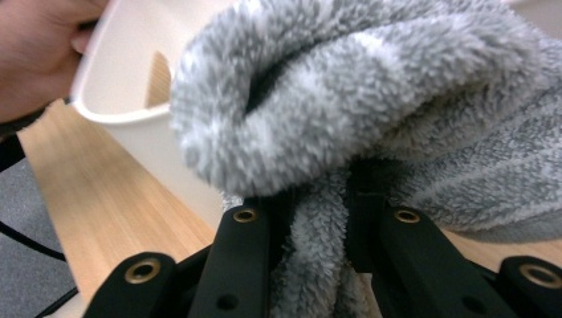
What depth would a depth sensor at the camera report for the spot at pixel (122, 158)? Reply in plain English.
From where the picture was taken, the spot at pixel (122, 158) is about 0.308 metres away.
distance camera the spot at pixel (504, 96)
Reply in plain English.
The spot at pixel (504, 96) sits 0.070 metres from the camera.
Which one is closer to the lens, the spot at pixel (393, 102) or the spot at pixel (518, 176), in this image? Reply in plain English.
Of the spot at pixel (393, 102) and the spot at pixel (518, 176), the camera is closer to the spot at pixel (393, 102).
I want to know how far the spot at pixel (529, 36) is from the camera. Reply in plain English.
From the viewpoint of this photo, the spot at pixel (529, 36) is 0.065 metres away.
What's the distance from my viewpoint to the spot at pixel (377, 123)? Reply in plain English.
Along the camera's viewing axis, the spot at pixel (377, 123) is 0.064 metres out.
